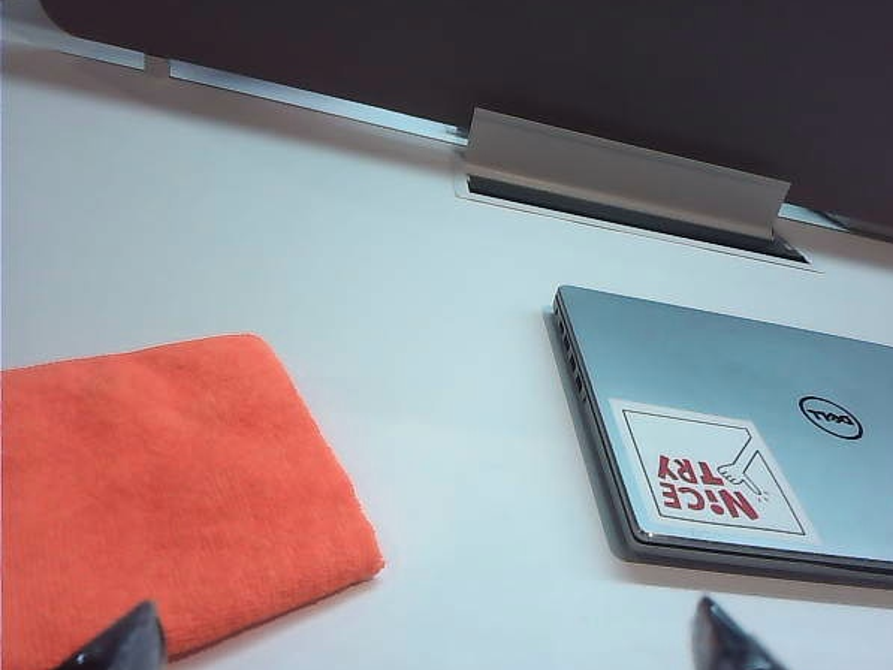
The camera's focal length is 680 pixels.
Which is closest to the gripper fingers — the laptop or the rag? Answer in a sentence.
Relative to the fingertips, the closer of the laptop and the rag is the rag.
